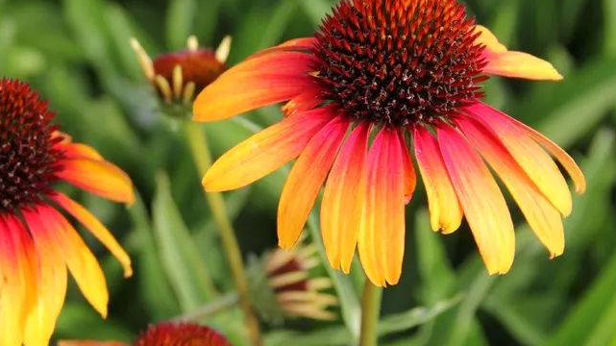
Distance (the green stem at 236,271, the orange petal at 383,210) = 77 millimetres
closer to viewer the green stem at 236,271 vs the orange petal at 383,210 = The orange petal
